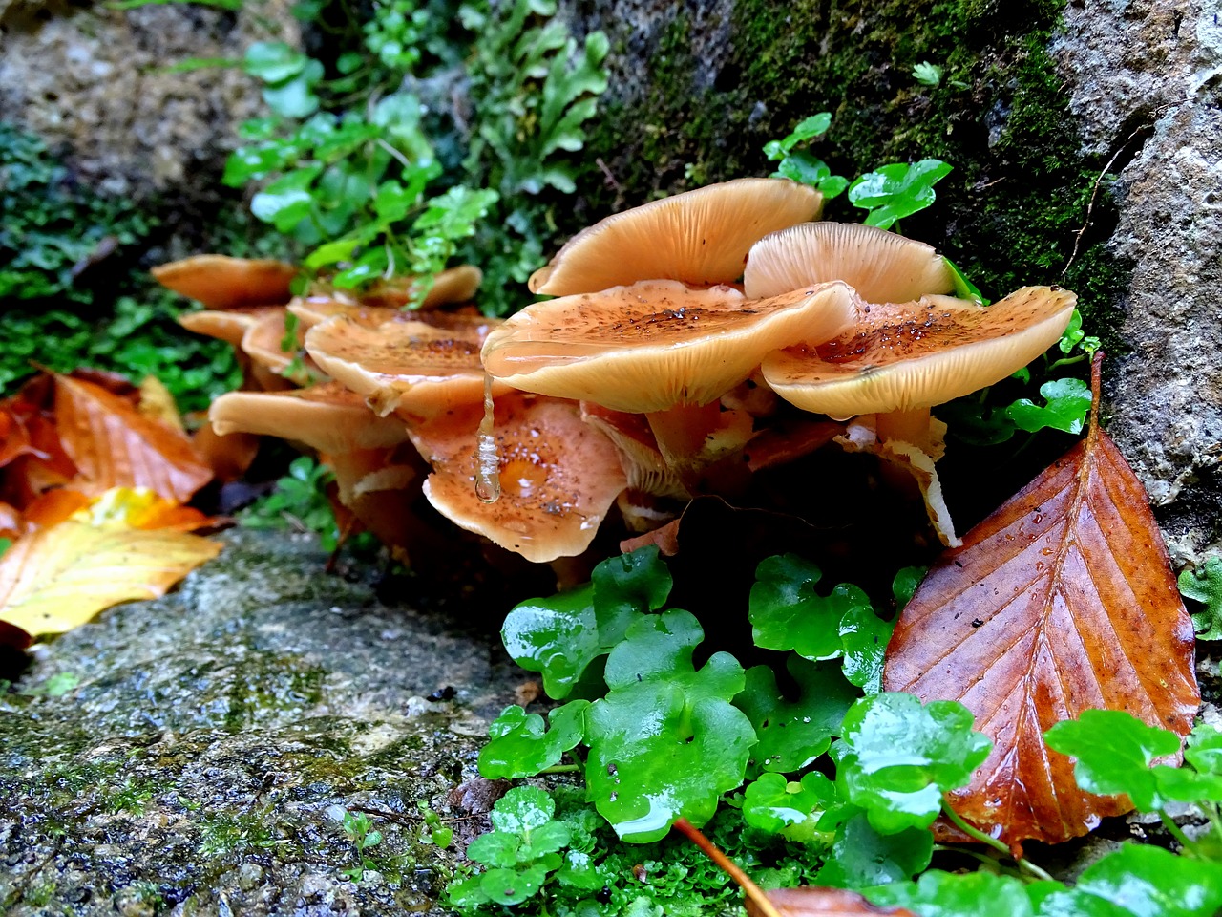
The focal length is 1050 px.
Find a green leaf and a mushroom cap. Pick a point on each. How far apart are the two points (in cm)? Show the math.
Green leaf: pixel (663, 730), depth ≈ 18.1 cm
Mushroom cap: pixel (655, 343), depth ≈ 18.3 cm
Offset across the image ≈ 6.7 cm
Depth offset = 18.3 − 18.1 = 0.2 cm
Straight-line distance = √(offset across the image² + depth offset²) = √(6.7² + 0.2²) = 6.7 cm
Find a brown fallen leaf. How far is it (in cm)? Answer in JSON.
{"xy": [1052, 636], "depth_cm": 18.1}
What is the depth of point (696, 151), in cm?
26.9
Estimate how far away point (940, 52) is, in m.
0.217
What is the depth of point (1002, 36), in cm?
20.8
